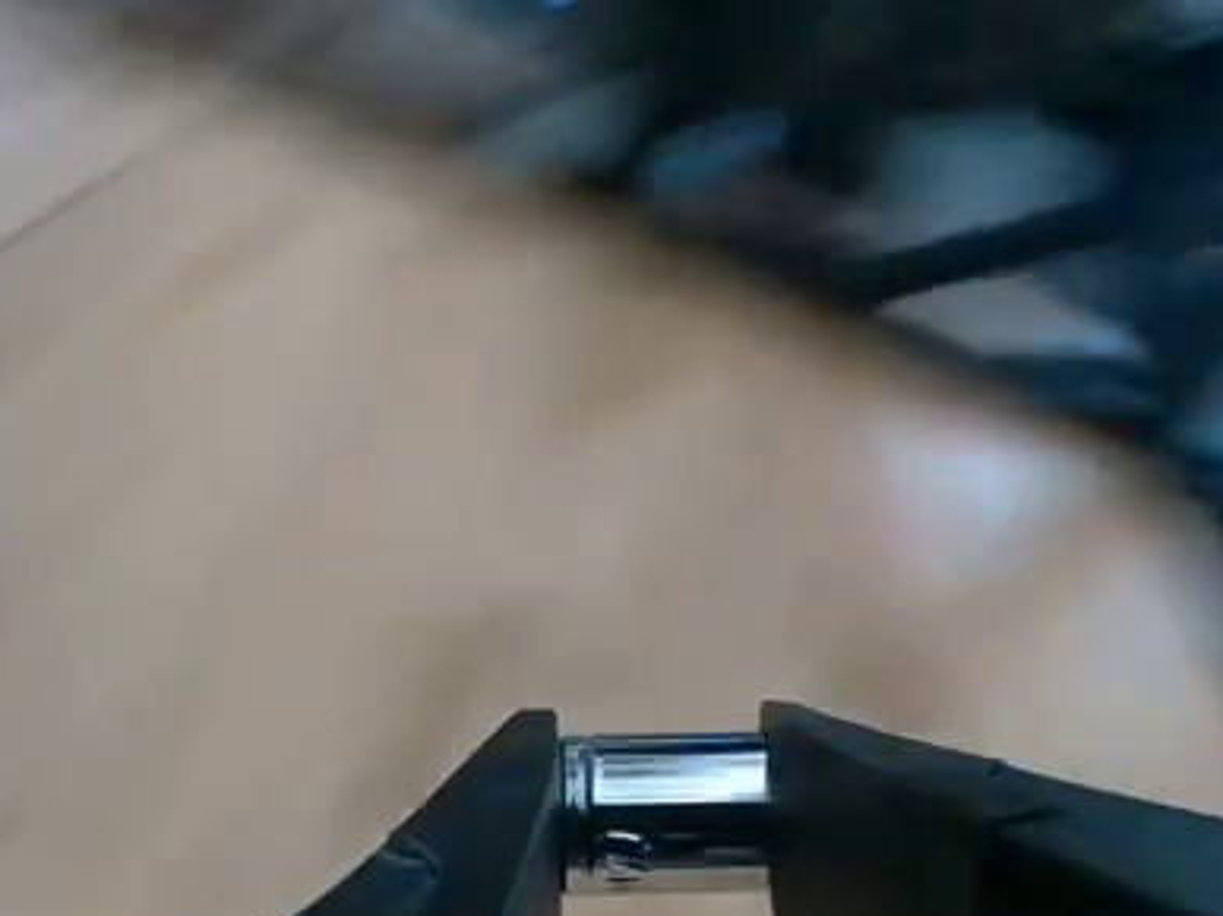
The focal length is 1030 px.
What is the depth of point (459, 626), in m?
0.33
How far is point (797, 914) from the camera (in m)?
0.09
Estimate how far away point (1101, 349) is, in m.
0.62
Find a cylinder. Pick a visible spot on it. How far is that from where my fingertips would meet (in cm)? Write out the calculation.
Where the fingertips would meet: at (681, 757), depth ≈ 11.0 cm
Cylinder: at (665, 791), depth ≈ 10.0 cm
Ahead = object depth - fingertip depth = 10.0 - 11.0 = -1.0 cm
Right of the fingertips ≈ -0.2 cm
Down from the fingertips ≈ 0.2 cm
Distance = √(ahead² + right² + down²) = √((-1.0)² + (-0.2)² + 0.2²) = 1.0 cm
